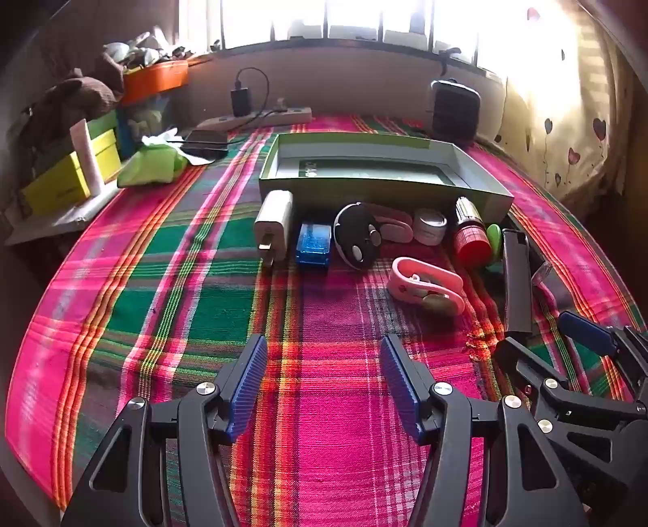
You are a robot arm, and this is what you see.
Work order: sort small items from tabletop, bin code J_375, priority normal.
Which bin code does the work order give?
The work order gives bin code J_375.
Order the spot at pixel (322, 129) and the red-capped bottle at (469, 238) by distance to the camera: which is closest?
red-capped bottle at (469, 238)
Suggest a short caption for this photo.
Small items on a plaid-covered table
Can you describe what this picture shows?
Black gripper jaws with blue pads reach toward a bright plaid cloth on a table, where an open box and several small items sit in front of a window.
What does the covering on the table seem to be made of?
Woven fabric
